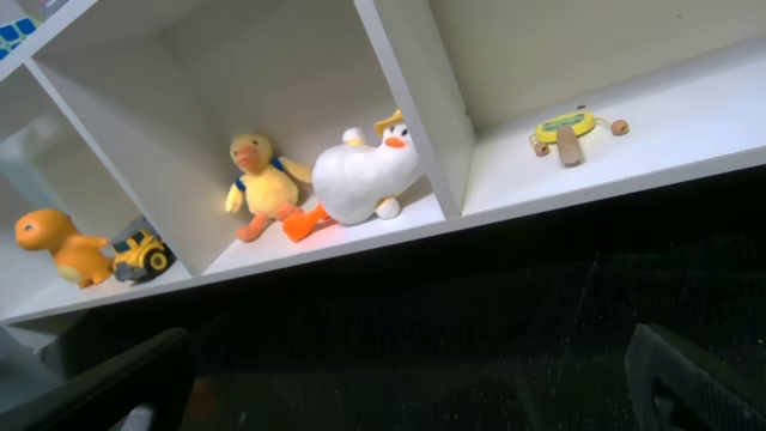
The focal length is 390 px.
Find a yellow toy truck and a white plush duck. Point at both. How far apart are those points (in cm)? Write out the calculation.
Yellow toy truck: at (145, 256), depth ≈ 50.0 cm
White plush duck: at (363, 174), depth ≈ 34.4 cm
Offset across the image ≈ 30.0 cm
Depth offset = 50.0 - 34.4 = 15.6 cm
Distance = √(offset across the image² + depth offset²) = √(30.0² + 15.6²) = 33.8 cm
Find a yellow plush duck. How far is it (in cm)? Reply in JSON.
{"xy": [265, 187], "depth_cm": 46.9}
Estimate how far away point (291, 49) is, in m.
0.436
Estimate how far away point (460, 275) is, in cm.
39.1
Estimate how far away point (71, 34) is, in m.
0.342
